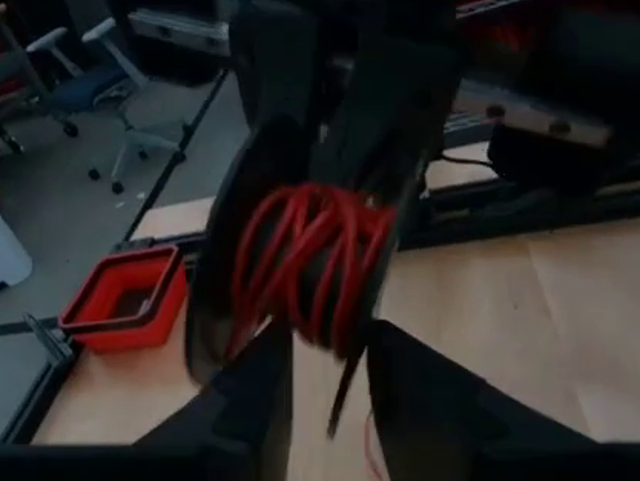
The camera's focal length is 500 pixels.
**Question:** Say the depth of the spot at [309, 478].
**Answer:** 35.3 centimetres

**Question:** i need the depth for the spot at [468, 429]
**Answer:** 6.3 centimetres

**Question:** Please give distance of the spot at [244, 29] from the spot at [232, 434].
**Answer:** 13.2 centimetres

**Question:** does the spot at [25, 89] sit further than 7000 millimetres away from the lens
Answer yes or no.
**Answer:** no

